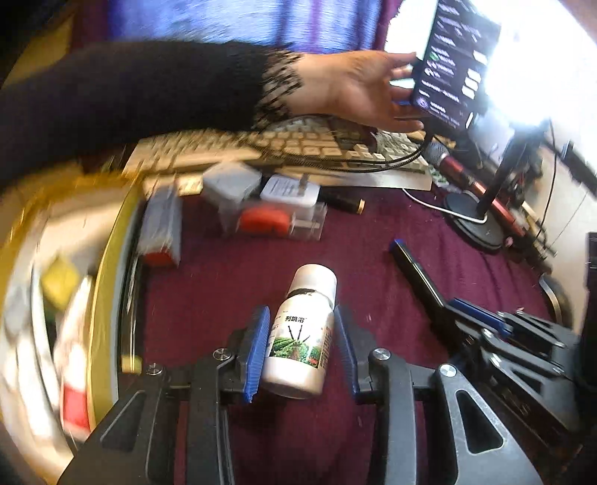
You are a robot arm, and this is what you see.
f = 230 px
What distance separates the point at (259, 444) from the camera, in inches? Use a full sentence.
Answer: The distance between the lens and the point at (259, 444) is 3.4 in.
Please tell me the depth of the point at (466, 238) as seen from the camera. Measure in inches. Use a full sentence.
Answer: The estimated depth of the point at (466, 238) from the camera is 8.3 in.
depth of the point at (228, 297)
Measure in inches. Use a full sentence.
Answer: From where the picture was taken, the point at (228, 297) is about 5.6 in away.
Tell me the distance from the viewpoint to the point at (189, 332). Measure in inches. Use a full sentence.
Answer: The depth of the point at (189, 332) is 4.8 in.
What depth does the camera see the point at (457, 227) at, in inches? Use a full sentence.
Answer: The z-distance from the camera to the point at (457, 227) is 8.8 in.
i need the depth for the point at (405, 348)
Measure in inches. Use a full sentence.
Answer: In this image, the depth of the point at (405, 348) is roughly 5.1 in.
